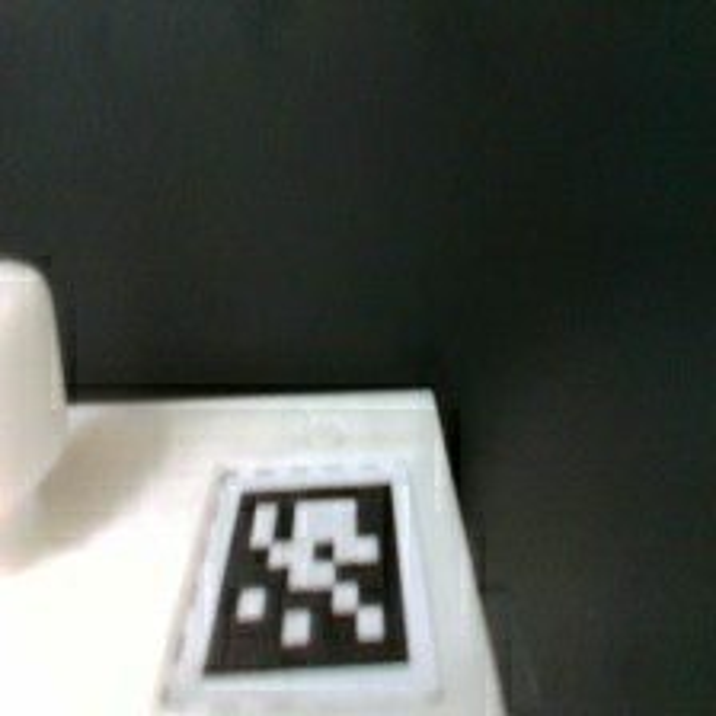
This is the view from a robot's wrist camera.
* **the point at x=615, y=321 depth from viewpoint:** 93mm
* **the point at x=573, y=65 z-depth:** 85mm
* **depth at the point at x=145, y=167:** 86mm
* **range to the point at x=356, y=177:** 87mm
* **distance from camera to the point at x=631, y=426:** 97mm
* **the point at x=573, y=65 / the point at x=356, y=177 distance:** 38mm
